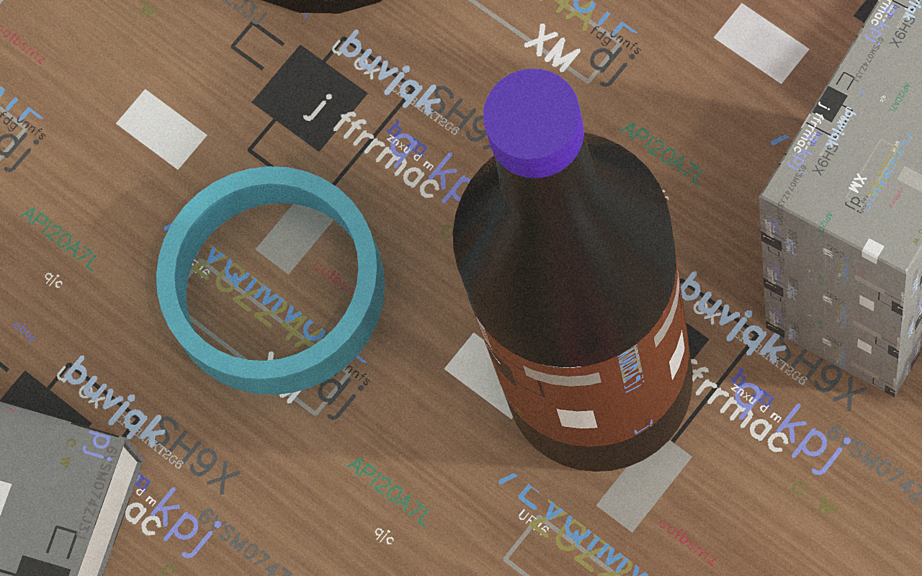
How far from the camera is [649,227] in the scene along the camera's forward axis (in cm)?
100.1

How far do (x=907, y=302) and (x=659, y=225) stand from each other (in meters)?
0.114

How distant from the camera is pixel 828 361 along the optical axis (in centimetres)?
118.6

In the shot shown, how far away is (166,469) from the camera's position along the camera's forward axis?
1206 millimetres

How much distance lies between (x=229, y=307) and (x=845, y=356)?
256 millimetres

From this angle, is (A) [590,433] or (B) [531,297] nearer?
(B) [531,297]

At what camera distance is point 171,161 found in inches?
49.10

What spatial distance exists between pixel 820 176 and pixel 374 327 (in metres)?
0.243

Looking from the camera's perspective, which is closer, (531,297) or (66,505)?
(531,297)

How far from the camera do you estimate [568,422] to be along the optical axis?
1.115 m

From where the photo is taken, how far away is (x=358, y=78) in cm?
124.9

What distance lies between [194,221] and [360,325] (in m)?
0.083

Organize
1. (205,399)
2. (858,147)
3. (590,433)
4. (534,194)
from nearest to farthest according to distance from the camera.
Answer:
1. (534,194)
2. (858,147)
3. (590,433)
4. (205,399)

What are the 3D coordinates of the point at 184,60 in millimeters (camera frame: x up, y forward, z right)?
(97, 1261, -118)

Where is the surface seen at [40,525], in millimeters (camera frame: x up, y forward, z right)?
(-94, 1169, -167)

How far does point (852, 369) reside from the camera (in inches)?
46.32

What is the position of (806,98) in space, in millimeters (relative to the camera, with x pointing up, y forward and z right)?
(79, 1223, 143)

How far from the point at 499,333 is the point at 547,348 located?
0.019m

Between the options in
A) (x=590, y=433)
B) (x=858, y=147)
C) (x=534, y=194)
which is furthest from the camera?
(x=590, y=433)

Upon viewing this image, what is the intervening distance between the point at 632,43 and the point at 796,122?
0.254ft

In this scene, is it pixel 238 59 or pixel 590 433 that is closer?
pixel 590 433

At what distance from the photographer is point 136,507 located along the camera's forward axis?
3.944ft

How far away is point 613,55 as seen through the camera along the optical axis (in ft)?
4.064
